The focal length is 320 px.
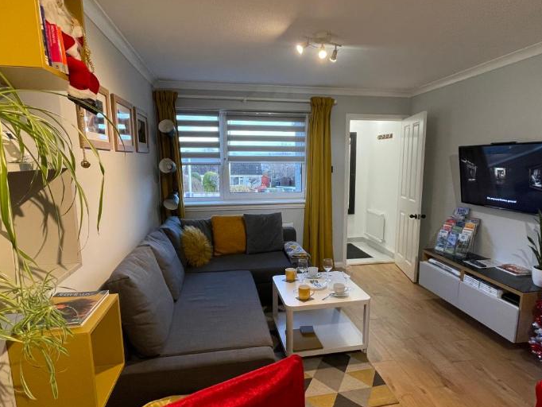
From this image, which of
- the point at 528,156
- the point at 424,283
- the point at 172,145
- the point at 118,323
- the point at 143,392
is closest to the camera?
the point at 118,323

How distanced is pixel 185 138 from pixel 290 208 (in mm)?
1644

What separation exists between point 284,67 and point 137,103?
4.82ft

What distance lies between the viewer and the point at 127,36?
8.57 feet

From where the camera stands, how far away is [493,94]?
9.91ft

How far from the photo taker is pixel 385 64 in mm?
3169

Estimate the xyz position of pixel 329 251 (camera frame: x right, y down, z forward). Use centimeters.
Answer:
(81, 67, 438)

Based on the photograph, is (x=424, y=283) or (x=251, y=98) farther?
(x=251, y=98)

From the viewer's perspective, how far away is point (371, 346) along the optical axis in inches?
101

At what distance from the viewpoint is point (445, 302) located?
3.36m

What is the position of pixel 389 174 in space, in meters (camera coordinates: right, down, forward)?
(1.92, -0.45, 5.17)

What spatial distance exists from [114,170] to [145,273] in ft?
2.76

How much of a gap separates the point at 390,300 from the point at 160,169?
3.01m

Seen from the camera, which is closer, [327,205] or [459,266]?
[459,266]

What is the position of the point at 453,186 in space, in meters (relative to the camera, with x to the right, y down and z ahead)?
(2.08, -0.18, 3.60)

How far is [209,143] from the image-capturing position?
431 cm

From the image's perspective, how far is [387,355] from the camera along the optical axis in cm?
244

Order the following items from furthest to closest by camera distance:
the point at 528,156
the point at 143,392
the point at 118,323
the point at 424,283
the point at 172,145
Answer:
1. the point at 172,145
2. the point at 424,283
3. the point at 528,156
4. the point at 143,392
5. the point at 118,323

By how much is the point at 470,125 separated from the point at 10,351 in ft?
12.9

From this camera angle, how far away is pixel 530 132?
2647mm

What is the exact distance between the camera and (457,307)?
9.65ft

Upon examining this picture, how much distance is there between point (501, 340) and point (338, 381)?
1552mm

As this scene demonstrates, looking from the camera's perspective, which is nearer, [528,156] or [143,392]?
[143,392]
